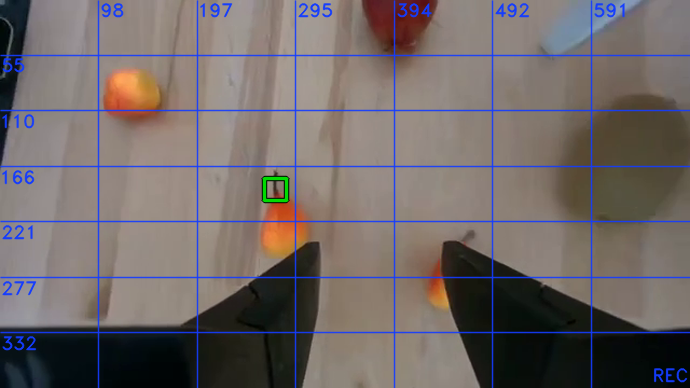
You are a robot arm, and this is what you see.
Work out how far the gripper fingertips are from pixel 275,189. Around 12.7 centimetres.
